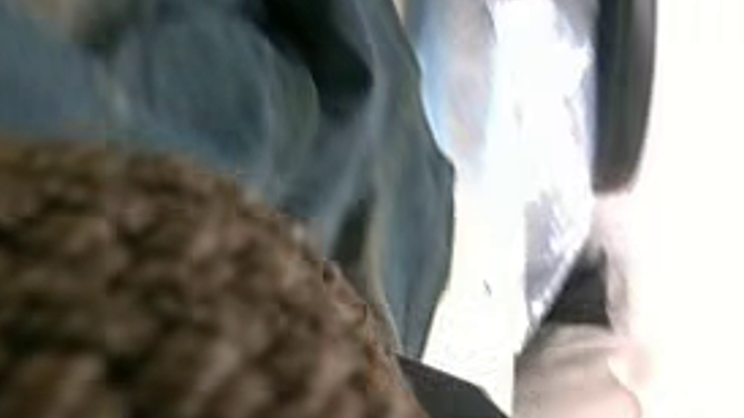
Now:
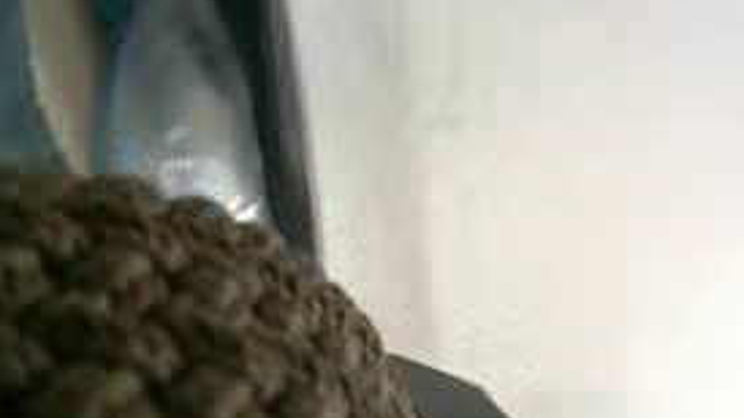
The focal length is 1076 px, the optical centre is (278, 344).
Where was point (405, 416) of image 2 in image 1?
on the gripper
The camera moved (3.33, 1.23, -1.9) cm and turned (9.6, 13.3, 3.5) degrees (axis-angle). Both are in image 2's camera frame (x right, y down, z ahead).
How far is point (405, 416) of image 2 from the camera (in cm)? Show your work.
Same point in image 1: it moves with the camera, so can't triangulate
Depth by eye ≈ 7.0 cm
